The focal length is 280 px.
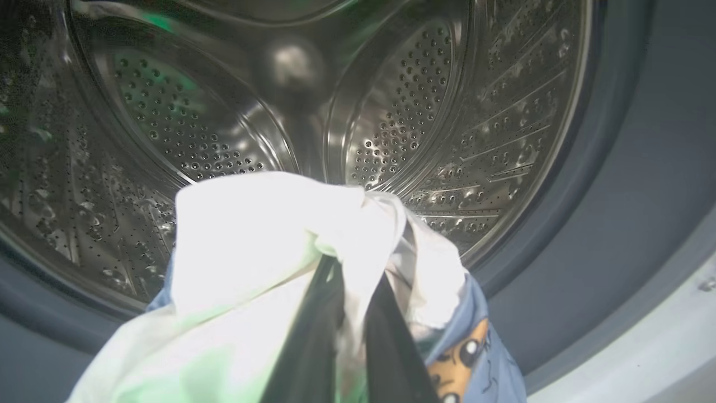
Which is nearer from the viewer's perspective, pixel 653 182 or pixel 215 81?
pixel 653 182

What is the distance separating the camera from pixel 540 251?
0.148 meters

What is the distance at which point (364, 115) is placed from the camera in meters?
0.365

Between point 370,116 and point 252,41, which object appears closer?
point 252,41

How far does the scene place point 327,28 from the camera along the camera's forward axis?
0.285 metres

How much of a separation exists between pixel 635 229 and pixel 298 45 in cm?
30.7

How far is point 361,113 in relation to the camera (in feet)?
1.190

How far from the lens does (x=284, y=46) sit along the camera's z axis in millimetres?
287

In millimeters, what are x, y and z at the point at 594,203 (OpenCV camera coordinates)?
(109, 4, 123)

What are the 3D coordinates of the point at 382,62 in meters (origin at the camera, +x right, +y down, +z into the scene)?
(0.030, -0.159, 0.329)

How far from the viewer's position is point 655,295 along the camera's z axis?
0.332ft

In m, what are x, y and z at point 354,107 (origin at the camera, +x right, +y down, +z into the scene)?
(-0.003, -0.113, 0.356)

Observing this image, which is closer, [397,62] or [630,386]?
[630,386]

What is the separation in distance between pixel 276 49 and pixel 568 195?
0.951ft

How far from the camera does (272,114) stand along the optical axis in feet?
1.101

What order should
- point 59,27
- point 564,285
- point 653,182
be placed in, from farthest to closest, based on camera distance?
point 59,27 → point 564,285 → point 653,182

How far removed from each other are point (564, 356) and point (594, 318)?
2.4 cm

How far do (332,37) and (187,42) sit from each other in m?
0.153

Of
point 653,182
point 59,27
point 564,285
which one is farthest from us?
point 59,27

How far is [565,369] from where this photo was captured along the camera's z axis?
0.416 feet

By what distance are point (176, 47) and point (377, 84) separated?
227mm

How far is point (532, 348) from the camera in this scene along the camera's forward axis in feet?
0.456

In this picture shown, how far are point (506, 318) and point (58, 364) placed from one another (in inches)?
9.46
